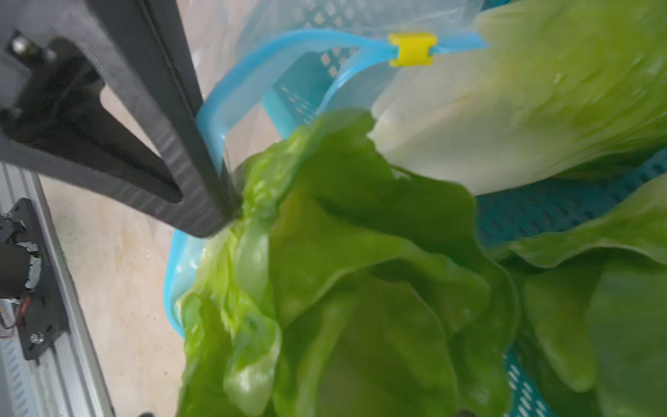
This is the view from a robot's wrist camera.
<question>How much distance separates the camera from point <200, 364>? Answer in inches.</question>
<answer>3.5 inches</answer>
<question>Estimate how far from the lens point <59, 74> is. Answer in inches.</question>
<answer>3.4 inches</answer>
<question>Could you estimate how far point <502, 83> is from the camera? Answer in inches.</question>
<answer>7.2 inches</answer>
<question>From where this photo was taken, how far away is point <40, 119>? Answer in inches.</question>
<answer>3.7 inches</answer>
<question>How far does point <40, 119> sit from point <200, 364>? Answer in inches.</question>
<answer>3.1 inches</answer>
